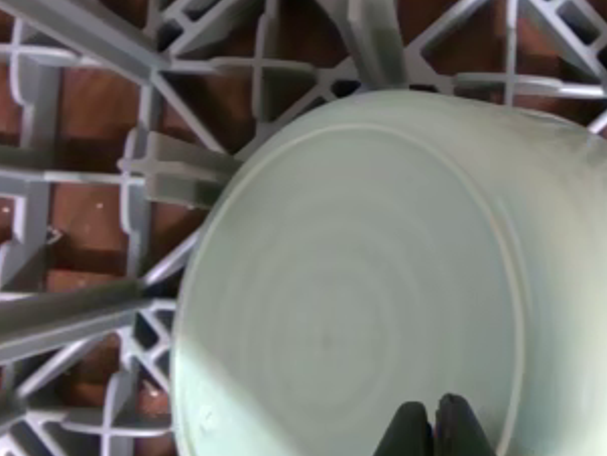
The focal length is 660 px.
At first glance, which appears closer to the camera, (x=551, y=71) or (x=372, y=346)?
(x=372, y=346)

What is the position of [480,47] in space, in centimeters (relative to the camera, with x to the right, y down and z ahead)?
(5.6, -5.7, 20.0)

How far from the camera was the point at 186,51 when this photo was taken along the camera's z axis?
0.703ft

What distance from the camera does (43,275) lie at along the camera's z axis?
0.761ft

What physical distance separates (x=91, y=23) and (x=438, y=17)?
0.329ft

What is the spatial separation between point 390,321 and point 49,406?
14.8 cm

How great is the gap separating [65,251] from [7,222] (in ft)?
0.072

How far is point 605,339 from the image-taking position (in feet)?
0.329

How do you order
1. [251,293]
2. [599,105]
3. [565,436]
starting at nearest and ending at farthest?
[565,436] < [251,293] < [599,105]

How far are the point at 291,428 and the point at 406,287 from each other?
3.7cm

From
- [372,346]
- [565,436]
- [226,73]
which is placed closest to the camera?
[565,436]

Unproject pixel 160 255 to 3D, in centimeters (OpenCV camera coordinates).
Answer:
(-4.4, 0.9, 21.9)

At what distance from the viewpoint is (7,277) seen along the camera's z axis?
0.715 ft

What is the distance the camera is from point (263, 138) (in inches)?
8.16

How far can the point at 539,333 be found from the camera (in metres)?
0.100

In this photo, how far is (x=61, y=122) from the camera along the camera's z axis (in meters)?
0.232

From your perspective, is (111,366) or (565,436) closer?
(565,436)

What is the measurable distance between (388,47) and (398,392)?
0.081m

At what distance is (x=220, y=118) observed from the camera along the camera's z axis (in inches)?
8.55

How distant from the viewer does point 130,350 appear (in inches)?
8.48

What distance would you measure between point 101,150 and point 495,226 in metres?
0.160

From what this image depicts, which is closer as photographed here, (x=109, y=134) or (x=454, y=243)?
(x=454, y=243)

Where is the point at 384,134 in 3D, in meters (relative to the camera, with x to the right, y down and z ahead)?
(0.016, -0.018, 0.123)
